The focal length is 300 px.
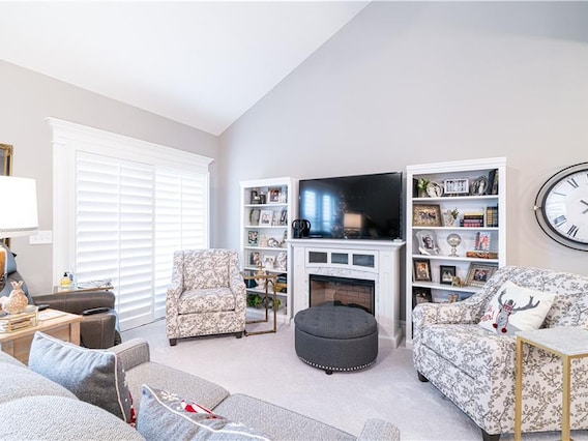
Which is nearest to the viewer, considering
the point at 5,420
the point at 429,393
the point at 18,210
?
the point at 5,420

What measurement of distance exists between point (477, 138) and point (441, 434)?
2.69 meters

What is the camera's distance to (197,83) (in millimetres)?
3707

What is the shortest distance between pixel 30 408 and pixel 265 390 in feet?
6.31

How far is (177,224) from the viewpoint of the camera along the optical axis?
13.7ft

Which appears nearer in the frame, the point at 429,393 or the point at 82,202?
the point at 429,393

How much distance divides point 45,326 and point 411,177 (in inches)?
126

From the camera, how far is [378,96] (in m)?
3.60

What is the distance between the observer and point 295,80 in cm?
415

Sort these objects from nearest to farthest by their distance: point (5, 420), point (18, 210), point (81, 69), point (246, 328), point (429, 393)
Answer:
point (5, 420), point (18, 210), point (429, 393), point (81, 69), point (246, 328)

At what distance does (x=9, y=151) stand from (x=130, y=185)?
1077 millimetres

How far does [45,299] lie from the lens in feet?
8.46

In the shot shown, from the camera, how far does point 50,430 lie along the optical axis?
58cm

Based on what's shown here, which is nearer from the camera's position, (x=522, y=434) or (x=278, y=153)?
(x=522, y=434)

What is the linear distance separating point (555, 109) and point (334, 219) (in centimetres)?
236

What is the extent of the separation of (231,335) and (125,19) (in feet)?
10.6

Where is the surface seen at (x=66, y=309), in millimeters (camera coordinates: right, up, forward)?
(-1940, -757, 2600)

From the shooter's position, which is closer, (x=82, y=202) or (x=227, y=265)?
(x=82, y=202)

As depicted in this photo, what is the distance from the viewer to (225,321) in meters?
3.25

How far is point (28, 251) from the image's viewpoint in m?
2.80

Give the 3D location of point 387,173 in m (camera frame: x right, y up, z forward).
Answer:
(1.05, 0.53, 3.35)

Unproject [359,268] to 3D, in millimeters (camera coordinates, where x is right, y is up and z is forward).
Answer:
(741, -542, 3372)

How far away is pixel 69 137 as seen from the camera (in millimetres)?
3049
